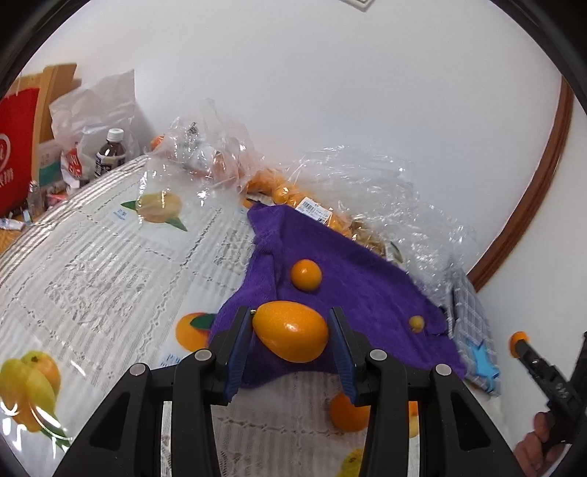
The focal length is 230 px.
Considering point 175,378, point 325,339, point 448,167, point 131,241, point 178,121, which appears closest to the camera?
point 175,378

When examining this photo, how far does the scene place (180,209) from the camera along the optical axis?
0.26m

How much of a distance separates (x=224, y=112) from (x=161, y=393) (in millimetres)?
498

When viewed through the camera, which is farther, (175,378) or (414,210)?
(414,210)

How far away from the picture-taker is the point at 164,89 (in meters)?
0.35

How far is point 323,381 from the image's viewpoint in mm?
180

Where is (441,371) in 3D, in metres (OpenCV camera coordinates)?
(0.057, 0.043, 0.062)

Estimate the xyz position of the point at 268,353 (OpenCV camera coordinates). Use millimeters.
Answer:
(-16, 71, 151)

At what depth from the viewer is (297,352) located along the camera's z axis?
103 mm

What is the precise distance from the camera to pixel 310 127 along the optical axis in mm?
418

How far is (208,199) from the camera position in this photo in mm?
300

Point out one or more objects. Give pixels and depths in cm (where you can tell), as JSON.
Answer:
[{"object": "purple towel", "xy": [352, 279], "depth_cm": 33.1}, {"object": "oval kumquat", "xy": [290, 330], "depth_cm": 10.3}, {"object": "fruit-print tablecloth", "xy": [92, 257]}, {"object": "tiny yellowish fruit", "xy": [416, 323], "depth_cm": 29.1}, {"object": "bottle", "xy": [110, 154], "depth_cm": 25.7}]

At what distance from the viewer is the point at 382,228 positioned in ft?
1.39

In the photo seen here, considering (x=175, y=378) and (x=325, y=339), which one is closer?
(x=175, y=378)

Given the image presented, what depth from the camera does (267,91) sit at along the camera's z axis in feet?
1.23

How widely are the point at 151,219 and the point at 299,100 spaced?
0.37 meters

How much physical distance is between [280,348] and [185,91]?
0.54 meters

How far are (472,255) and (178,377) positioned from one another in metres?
0.84
